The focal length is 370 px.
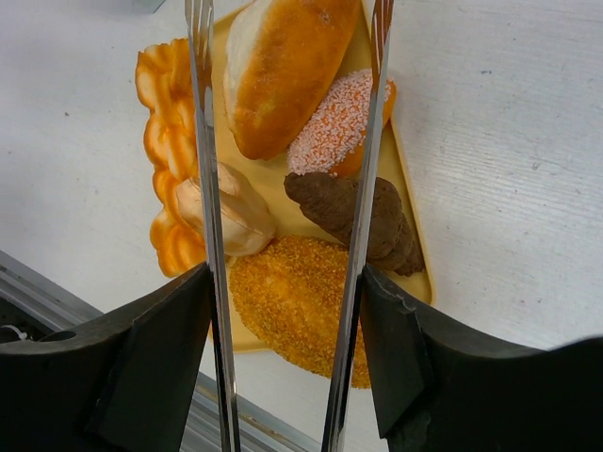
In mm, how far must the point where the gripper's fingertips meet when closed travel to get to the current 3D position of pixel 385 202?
118

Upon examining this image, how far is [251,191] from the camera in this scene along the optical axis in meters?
0.330

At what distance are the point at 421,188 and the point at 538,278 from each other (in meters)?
0.106

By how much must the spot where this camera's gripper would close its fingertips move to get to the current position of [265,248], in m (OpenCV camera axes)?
(-0.024, -0.003, 0.155)

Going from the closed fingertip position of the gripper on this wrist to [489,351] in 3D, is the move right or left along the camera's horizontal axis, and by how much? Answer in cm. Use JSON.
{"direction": "right", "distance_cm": 4.0}

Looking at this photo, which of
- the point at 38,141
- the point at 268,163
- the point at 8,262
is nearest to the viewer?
the point at 268,163

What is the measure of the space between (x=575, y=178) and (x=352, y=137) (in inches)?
6.17

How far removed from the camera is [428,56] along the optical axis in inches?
11.24

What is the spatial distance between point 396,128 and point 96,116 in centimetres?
34.5

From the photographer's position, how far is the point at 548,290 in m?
0.262

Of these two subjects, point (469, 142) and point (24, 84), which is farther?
point (24, 84)

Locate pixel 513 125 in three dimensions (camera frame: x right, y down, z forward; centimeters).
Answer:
(15.4, -7.7, 26.6)

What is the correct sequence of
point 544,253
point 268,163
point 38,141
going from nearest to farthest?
point 544,253 < point 268,163 < point 38,141

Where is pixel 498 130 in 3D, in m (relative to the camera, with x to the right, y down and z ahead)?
(0.145, -0.075, 0.270)

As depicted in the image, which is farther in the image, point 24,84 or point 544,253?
point 24,84

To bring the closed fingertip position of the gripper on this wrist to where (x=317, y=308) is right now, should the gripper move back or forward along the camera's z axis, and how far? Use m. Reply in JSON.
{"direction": "forward", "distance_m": 0.107}

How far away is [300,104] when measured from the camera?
0.831 feet

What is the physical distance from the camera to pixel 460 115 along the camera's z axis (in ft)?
0.915

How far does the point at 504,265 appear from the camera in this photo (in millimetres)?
273

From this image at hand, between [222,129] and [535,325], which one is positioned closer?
[535,325]

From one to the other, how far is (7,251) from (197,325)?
0.529 m

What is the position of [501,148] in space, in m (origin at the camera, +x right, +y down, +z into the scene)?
(0.147, -0.061, 0.270)

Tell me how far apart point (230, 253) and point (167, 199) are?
0.325 ft

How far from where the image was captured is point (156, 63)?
0.345 meters

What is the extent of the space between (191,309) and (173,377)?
0.022 meters

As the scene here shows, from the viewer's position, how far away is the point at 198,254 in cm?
34.0

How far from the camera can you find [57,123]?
1.474 ft
